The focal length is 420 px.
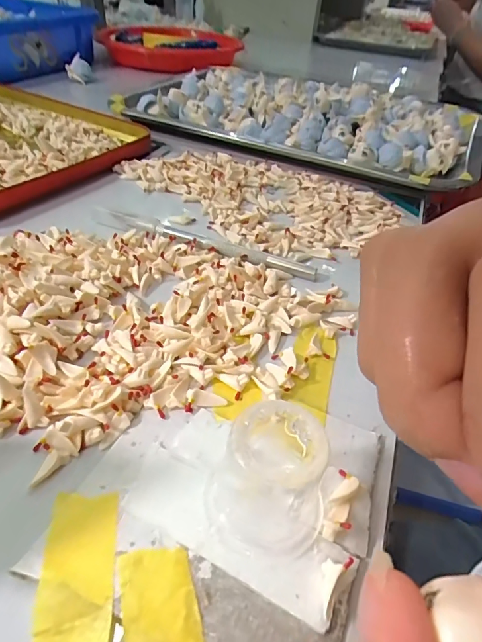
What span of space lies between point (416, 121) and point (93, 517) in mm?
420

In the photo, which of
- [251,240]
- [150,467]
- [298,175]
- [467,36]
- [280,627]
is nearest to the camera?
[280,627]

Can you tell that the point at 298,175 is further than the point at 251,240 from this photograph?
Yes

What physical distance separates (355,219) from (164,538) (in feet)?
0.789

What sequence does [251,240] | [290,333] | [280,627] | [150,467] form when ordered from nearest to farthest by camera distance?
[280,627] < [150,467] < [290,333] < [251,240]

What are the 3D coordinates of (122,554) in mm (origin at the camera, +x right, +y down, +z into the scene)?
(-35, 69, 124)

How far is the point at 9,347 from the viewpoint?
0.567ft

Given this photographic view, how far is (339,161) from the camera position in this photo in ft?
1.119

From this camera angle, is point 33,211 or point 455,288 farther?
point 33,211

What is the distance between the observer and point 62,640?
0.110 m

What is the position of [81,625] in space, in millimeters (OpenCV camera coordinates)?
(-42, 81, 112)

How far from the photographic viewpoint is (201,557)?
0.411 ft

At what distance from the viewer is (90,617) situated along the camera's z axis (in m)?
0.112

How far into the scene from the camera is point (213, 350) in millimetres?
186

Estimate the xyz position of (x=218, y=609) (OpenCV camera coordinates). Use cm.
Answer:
(-0.6, 8.0, 11.6)

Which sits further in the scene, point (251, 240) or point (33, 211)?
point (33, 211)

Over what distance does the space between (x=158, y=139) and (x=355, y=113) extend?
188 mm

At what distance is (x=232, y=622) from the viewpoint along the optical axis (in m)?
0.114

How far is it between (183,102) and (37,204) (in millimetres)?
207

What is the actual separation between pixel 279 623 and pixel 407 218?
0.276 metres

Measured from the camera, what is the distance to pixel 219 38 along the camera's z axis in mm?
709

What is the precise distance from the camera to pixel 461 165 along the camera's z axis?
0.377 metres
